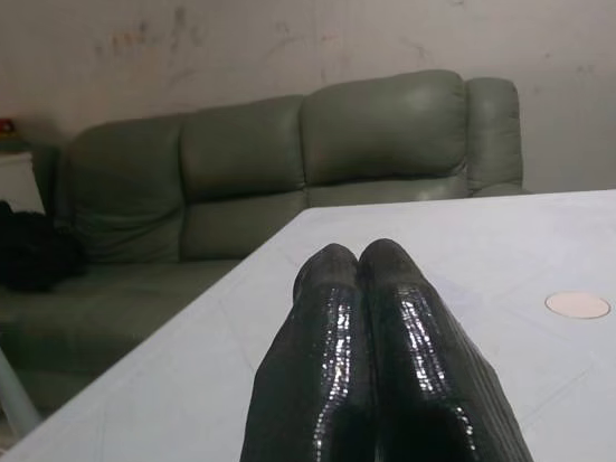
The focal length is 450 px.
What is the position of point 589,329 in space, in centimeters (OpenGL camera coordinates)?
(22.2, -7.7, -34.9)

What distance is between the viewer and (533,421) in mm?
266

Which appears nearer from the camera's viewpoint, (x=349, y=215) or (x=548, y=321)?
(x=548, y=321)

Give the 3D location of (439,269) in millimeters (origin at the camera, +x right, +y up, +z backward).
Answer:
(148, -43, -504)

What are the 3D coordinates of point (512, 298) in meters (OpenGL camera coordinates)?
(0.190, -0.062, -0.415)

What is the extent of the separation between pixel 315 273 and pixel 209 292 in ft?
1.530

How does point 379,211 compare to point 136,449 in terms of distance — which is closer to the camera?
point 136,449

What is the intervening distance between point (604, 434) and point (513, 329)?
0.121 metres

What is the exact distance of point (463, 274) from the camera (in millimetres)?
479

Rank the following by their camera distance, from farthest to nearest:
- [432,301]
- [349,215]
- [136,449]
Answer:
[349,215], [136,449], [432,301]

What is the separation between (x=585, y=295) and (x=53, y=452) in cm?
43.7

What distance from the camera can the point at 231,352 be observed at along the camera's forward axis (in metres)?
0.392

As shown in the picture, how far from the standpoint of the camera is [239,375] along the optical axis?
358mm

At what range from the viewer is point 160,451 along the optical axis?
28.8cm

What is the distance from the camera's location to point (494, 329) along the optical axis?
369 millimetres

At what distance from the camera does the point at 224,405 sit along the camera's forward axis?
12.74 inches

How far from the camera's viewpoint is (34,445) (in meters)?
0.313

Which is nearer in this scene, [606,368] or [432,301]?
[432,301]

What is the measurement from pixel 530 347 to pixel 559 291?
0.105m

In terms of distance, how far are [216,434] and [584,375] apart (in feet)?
0.815

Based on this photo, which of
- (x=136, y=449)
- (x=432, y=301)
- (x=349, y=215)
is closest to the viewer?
(x=432, y=301)

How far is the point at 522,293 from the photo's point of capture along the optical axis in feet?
1.377
